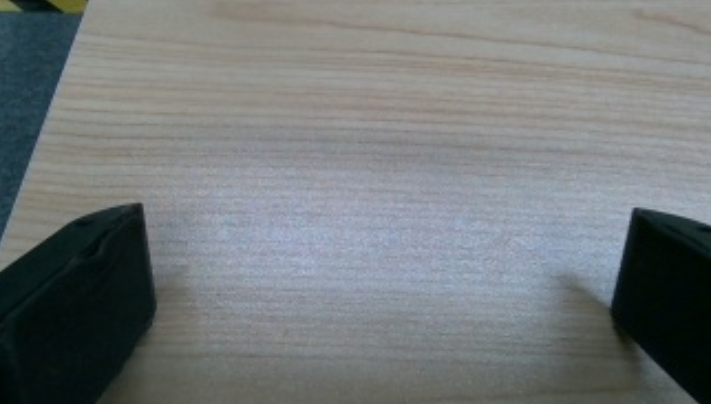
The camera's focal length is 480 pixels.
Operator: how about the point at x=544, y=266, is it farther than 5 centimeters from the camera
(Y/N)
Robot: Y
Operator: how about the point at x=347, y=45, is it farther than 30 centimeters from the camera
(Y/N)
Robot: N
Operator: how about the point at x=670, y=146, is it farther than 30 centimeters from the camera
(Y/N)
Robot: N
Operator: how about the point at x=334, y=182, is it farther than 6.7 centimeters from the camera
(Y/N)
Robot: Y
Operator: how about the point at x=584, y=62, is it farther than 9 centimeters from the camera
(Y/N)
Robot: Y
